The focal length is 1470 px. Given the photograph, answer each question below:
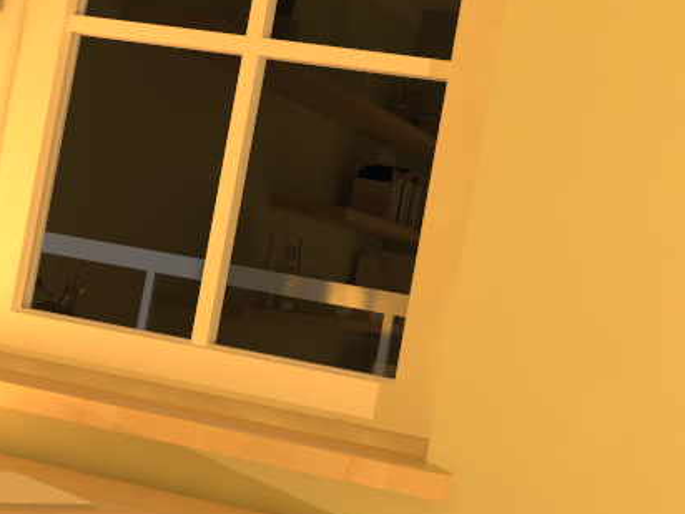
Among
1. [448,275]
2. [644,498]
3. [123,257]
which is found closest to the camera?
[644,498]

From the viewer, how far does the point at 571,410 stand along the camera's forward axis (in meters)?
2.22

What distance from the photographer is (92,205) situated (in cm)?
270

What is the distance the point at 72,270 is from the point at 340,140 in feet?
1.82

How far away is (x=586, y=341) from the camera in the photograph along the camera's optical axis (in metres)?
2.22

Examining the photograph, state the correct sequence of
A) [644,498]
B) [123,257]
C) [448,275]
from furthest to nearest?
[123,257], [448,275], [644,498]

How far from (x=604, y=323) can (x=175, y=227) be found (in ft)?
2.71

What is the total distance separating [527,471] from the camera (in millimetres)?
2232

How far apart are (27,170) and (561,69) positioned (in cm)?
102

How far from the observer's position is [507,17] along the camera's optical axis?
2.30m

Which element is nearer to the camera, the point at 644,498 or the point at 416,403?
the point at 644,498

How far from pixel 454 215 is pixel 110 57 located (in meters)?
0.73

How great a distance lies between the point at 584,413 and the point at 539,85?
0.51m

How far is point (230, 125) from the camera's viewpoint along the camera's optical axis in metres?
2.60

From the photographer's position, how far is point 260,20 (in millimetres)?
2594

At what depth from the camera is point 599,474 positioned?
2.19 metres

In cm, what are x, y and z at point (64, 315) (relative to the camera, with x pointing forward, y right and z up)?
(270, -50, -10)

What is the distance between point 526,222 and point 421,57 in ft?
1.32

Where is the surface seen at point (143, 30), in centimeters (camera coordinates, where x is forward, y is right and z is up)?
(267, -36, 41)

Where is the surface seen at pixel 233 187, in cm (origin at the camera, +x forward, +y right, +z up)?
(259, -19, 12)

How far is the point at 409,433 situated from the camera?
2.43 metres

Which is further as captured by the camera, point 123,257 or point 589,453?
point 123,257
